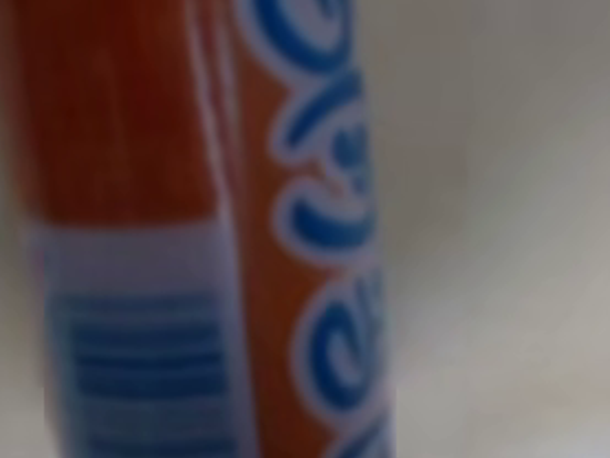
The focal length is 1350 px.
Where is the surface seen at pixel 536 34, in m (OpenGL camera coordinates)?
(0.025, 0.021, -0.148)

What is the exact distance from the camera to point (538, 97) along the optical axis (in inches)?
5.90

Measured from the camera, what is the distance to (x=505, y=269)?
0.507 feet

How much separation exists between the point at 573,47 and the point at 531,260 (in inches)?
0.96

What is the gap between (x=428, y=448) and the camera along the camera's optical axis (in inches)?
6.30

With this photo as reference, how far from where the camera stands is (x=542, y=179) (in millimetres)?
152

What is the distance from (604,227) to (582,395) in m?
0.021

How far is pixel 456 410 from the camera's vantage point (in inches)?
6.26

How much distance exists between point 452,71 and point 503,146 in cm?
1.0

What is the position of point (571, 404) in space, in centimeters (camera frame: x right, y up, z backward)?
(3.2, -2.1, -15.9)

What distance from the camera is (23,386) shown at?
0.157m

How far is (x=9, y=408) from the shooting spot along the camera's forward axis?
0.516 feet

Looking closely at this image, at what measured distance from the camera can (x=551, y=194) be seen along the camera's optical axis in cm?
15.3

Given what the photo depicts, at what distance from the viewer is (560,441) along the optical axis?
0.526 ft

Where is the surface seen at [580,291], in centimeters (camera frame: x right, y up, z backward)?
(3.2, -0.7, -15.6)
